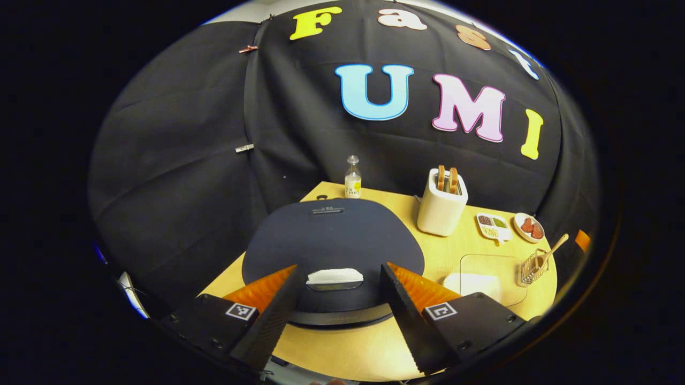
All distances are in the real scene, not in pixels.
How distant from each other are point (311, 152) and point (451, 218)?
2.143 ft

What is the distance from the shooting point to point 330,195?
717mm

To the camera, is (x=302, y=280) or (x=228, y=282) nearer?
(x=302, y=280)

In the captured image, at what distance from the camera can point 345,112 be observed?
25.35 inches

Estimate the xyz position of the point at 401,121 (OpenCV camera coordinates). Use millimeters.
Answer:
(232, -333, 596)

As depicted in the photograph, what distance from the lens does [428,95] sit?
0.503m

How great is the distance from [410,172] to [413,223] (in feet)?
0.901

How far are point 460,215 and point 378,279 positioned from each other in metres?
0.410

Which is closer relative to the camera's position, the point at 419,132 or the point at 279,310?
the point at 279,310

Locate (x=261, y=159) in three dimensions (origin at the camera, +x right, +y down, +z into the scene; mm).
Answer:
(-447, -219, 836)

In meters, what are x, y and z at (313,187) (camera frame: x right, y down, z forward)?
(-0.152, -0.044, 0.864)

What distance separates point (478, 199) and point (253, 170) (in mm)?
1188

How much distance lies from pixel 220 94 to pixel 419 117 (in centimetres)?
91.1

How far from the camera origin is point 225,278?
32.6 cm

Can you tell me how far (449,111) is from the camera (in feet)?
1.661

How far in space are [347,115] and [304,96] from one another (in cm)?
23.7

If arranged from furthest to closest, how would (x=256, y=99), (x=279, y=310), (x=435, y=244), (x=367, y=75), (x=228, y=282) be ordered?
(x=256, y=99)
(x=367, y=75)
(x=435, y=244)
(x=228, y=282)
(x=279, y=310)

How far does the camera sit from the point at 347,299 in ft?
0.417

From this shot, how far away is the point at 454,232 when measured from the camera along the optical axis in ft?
1.554

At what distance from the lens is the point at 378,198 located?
2.238 feet

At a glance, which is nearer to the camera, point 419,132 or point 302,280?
point 302,280

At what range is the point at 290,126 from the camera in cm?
73.4

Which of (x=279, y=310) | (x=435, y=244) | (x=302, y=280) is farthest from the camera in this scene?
(x=435, y=244)
